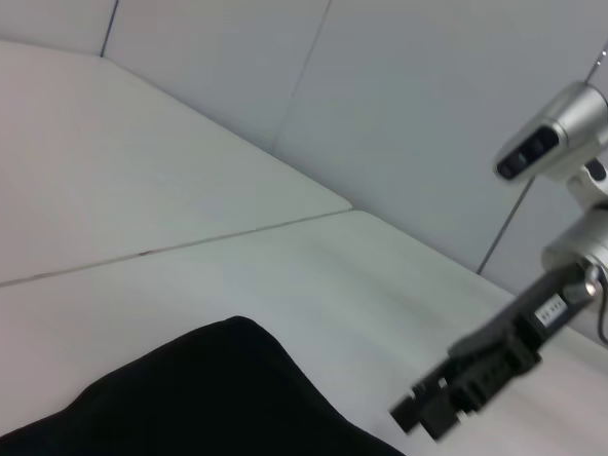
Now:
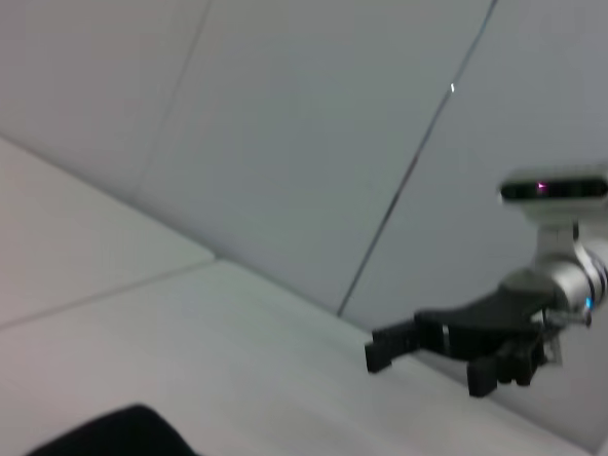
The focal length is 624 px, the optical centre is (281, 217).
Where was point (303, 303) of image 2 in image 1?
[442, 258]
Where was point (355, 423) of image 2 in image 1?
hidden
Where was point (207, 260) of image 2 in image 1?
[345, 209]
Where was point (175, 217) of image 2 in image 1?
[313, 167]
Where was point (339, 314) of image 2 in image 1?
[478, 272]
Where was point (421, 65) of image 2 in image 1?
[589, 6]
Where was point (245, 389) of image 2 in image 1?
[387, 328]
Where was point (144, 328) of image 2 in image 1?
[288, 263]
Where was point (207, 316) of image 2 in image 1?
[347, 259]
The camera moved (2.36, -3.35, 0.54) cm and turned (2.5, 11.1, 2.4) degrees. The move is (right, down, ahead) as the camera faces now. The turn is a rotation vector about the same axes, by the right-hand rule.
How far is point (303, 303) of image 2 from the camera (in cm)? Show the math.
Match in image 1: (442, 258)
Lens distortion: small
Corrected for the turn = (442, 258) rotated by (-2.5, -11.1, -2.4) degrees = (320, 280)
Shift in y = 280 - 303 = -23 px
Pixels from centre = 280 - 217 = 63 px
Depth = (focal length * move down - pixels from centre * move ahead) / shift = (624 * (-3.35) - 63 * 0.54) / (-23) = (-2090.4 - 34.02) / (-23) = -2124.42 / (-23) = 92.4 cm
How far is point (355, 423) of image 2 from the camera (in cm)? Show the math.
Match in image 1: hidden, so can't triangulate
Depth by eye: about 63.4 cm
